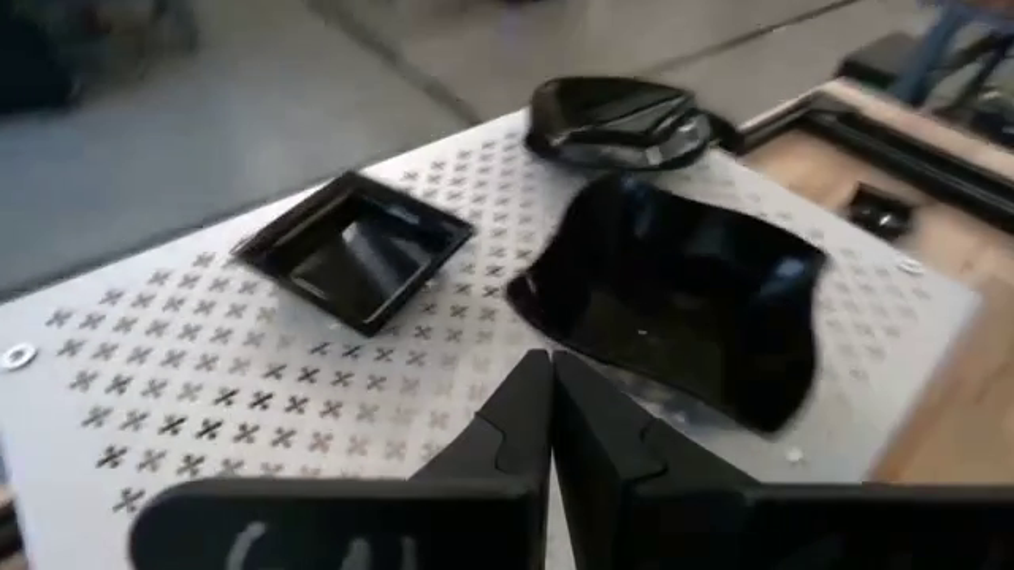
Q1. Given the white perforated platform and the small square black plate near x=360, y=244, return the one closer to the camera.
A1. white perforated platform

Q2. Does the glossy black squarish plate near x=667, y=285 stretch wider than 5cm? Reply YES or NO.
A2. YES

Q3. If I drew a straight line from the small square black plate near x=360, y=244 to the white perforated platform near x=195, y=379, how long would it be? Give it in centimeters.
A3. 7.4

